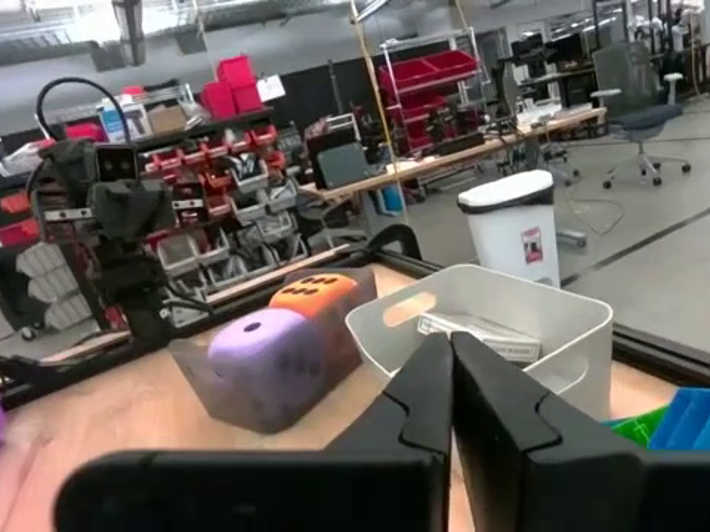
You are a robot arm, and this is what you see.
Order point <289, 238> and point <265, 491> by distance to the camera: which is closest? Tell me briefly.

It's point <265, 491>.

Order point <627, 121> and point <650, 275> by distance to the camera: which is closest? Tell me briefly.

It's point <650, 275>.

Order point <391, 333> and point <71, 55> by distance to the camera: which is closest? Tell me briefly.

It's point <391, 333>.

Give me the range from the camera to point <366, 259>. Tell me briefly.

Depth: 0.83m.

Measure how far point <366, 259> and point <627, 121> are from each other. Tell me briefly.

Around 3.37m, point to point.

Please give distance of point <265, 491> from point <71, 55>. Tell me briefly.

Straight line: 5.60m.

